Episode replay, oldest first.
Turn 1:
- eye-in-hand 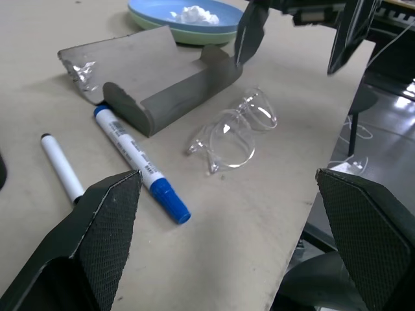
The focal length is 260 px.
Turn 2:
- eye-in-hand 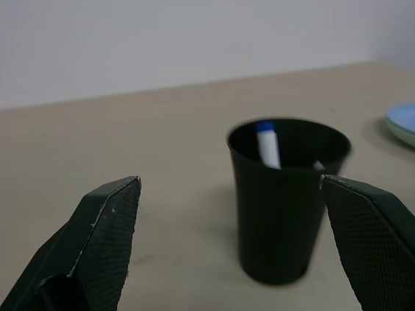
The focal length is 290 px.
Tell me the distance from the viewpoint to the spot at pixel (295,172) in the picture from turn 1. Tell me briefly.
Roughly 178 millimetres.
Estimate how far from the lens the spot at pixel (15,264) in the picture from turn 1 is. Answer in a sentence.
The spot at pixel (15,264) in the picture from turn 1 sits about 95 millimetres away.
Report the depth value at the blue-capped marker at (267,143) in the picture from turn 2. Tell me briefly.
215 millimetres from the camera.
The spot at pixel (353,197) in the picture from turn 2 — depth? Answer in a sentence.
I'd estimate 82 millimetres.
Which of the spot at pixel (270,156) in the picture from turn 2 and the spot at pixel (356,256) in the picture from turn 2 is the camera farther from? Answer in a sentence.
The spot at pixel (270,156) in the picture from turn 2 is farther.
